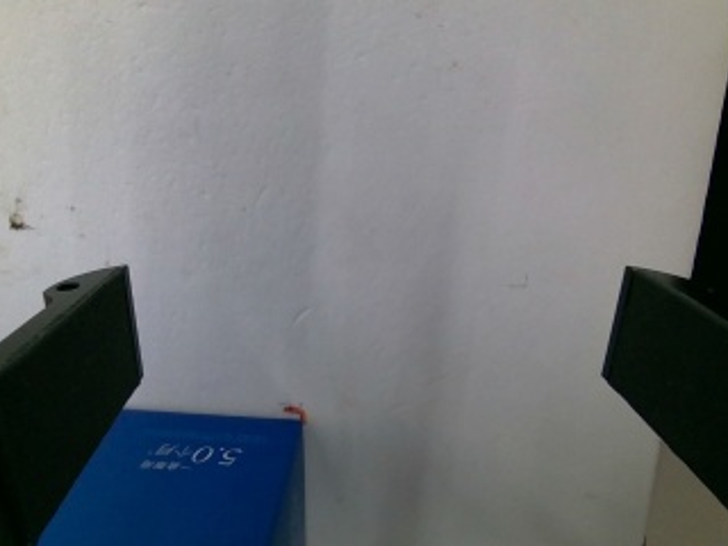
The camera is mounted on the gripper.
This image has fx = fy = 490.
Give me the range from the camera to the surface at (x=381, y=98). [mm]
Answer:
It's roughly 173 mm from the lens.
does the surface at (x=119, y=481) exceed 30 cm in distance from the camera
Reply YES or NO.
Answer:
NO.
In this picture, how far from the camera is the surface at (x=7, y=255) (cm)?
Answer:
Approximately 18.8 cm.
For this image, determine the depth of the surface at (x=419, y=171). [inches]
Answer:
Depth: 7.0 in.
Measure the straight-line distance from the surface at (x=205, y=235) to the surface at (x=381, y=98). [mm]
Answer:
About 82 mm.
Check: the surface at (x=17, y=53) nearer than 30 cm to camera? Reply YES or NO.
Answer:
YES.
